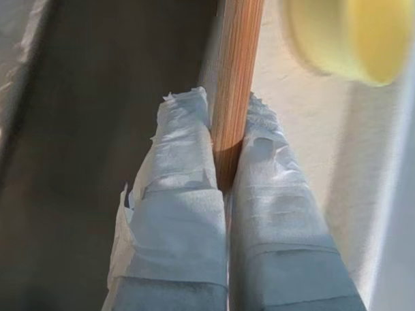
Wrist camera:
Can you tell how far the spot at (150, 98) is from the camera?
approximately 28.5 cm
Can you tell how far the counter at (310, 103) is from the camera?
approximately 33.5 cm
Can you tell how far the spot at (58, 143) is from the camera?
approximately 32.8 cm
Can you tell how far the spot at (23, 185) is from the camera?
approximately 34.0 cm
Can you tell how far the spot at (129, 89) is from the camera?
approximately 29.8 cm
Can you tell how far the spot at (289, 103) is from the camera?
approximately 31.8 cm
